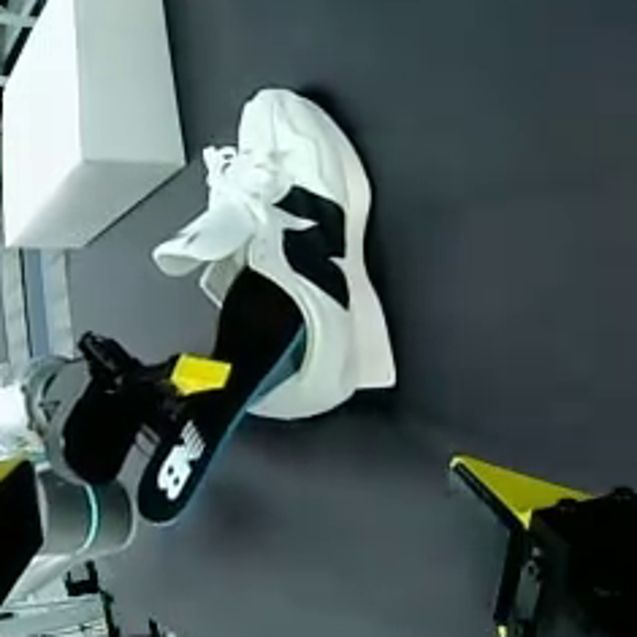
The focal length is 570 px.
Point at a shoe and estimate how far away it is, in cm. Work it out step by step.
Location: (291, 196)
Endpoints: (220, 149), (368, 386)
Apparent size = √((368 - 220)² + (386 - 149)²) = 279 px
Actual size ≈ 23.6 cm
Depth = focal length × actual size / apparent size = 570 × 23.6 / 279 = 48.2 cm
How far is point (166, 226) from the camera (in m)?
0.744
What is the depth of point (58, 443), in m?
0.414
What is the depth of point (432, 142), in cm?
41.3
